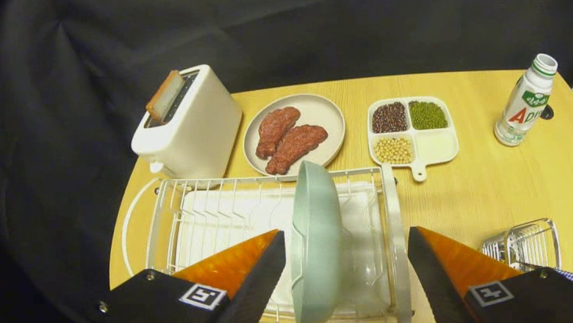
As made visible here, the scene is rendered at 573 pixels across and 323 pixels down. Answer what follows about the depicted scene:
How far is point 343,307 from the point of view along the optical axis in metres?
0.295

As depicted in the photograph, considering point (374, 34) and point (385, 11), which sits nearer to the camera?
point (385, 11)

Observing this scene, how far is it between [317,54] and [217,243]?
1.747 feet

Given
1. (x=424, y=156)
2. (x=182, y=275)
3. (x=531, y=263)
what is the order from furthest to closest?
(x=424, y=156), (x=531, y=263), (x=182, y=275)

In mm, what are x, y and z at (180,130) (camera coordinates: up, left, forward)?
(51, 178, 396)

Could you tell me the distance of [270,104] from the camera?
546 mm

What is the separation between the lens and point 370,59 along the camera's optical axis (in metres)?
0.572

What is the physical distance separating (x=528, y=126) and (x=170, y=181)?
0.629 meters

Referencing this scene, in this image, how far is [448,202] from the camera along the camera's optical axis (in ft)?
1.085

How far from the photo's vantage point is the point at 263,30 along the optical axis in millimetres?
537

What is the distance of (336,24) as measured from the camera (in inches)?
19.67

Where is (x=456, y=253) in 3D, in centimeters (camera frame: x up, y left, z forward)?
(-5.5, -7.9, 9.8)

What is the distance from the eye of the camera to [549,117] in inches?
12.15

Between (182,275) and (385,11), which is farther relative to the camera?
(385,11)

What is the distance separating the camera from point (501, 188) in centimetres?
30.2

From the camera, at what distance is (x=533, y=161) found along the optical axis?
294mm

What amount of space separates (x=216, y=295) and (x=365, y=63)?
650 mm

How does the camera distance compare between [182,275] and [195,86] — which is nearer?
[182,275]

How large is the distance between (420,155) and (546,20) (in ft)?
1.963

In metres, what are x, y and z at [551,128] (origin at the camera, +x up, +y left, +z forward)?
(0.056, -0.515, 0.298)

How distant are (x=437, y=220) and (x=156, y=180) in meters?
0.597

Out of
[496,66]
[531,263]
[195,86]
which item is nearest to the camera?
[531,263]

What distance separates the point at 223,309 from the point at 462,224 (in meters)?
0.360
